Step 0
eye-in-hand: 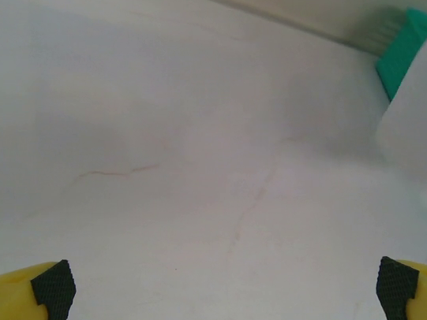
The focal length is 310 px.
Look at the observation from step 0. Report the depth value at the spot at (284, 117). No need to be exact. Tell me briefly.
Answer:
About 42 cm from the camera.
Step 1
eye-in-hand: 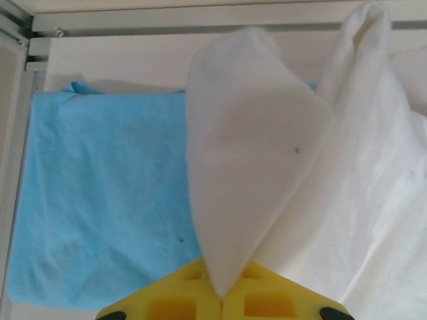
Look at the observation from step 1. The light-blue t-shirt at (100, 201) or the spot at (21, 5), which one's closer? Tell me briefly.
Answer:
The closer one is the light-blue t-shirt at (100, 201).
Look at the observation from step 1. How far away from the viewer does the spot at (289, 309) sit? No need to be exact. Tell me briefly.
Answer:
Approximately 7 cm.
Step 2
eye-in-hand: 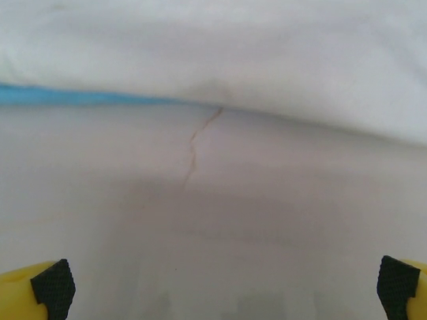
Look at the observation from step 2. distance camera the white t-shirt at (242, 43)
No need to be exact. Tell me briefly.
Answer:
The depth is 16 cm.
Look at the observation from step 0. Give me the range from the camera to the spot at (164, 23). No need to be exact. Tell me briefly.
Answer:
Roughly 40 cm from the viewpoint.
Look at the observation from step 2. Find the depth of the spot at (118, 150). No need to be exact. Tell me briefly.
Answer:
18 cm.
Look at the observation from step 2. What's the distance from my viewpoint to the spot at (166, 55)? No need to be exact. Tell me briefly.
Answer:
16 cm from the camera.
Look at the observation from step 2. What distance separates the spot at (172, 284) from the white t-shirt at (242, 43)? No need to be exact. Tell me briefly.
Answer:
About 12 cm apart.
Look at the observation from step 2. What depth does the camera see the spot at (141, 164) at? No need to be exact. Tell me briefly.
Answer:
The depth is 17 cm.
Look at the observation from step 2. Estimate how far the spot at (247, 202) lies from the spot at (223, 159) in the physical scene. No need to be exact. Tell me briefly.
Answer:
The distance is about 3 cm.
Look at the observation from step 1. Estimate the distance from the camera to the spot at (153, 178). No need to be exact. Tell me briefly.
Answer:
Roughly 28 cm from the viewpoint.
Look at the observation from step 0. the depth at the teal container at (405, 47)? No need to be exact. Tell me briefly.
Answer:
53 cm, roughly.
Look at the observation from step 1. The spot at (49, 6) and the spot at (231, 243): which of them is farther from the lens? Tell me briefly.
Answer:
The spot at (49, 6) sits farther back.
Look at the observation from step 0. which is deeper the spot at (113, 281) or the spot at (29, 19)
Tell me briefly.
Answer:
The spot at (29, 19) is deeper.
